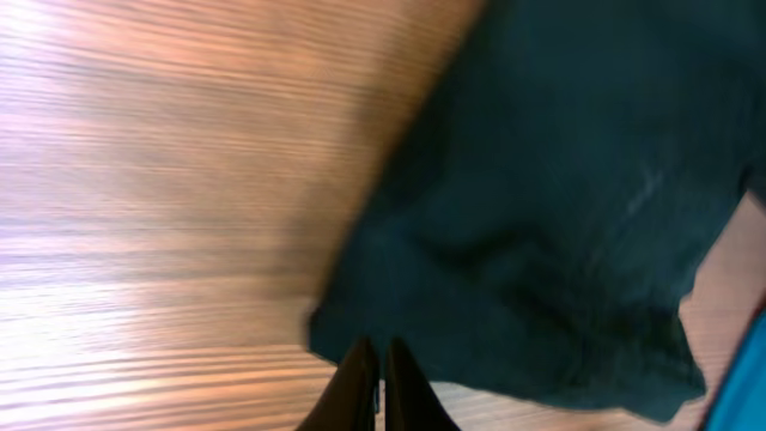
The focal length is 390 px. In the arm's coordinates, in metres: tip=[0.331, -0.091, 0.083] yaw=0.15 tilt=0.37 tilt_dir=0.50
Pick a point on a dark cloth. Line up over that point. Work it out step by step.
Dark cloth: pixel (561, 204)
Where the gripper would land: (312, 224)
Gap right in the image ≈ 0.147 m
Gap up in the image ≈ -0.004 m
Image right, in the arm's axes = (cos(yaw), sin(yaw)) = (cos(0.15), sin(0.15)) = (0.989, 0.149)
Image up, in the arm's axes = (-sin(yaw), cos(yaw)) = (-0.149, 0.989)
Move = gap right × image right + gap up × image up = 0.147 × (0.989, 0.149) + (-0.004) × (-0.149, 0.989) = (0.146, 0.018) m
Target = tip + move = (0.331, -0.091) + (0.146, 0.018) = (0.477, -0.073) m
Length of the move = √(0.146² + 0.018²) = 0.147 m
Lined up already (within 0.02 m)? 0.147 ≥ 0.02, so no
